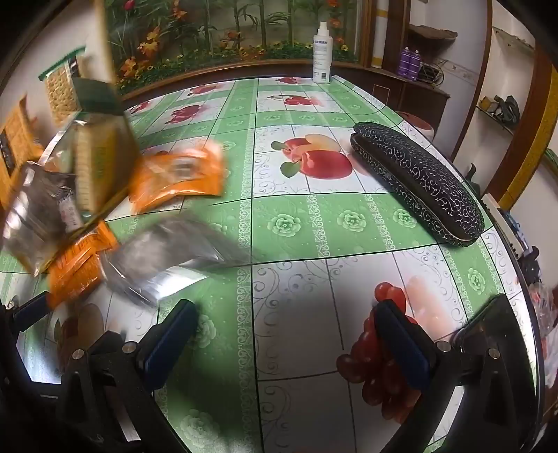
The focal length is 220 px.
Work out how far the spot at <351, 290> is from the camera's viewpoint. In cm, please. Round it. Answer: Approx. 12 cm
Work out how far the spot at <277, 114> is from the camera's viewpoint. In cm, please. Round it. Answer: Approx. 27 cm
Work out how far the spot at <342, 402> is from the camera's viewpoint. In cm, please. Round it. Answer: Approx. 8 cm
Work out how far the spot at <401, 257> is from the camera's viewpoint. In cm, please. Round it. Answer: Approx. 13 cm
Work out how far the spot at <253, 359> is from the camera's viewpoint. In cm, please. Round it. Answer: Approx. 10 cm
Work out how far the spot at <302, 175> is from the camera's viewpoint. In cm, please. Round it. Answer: Approx. 18 cm
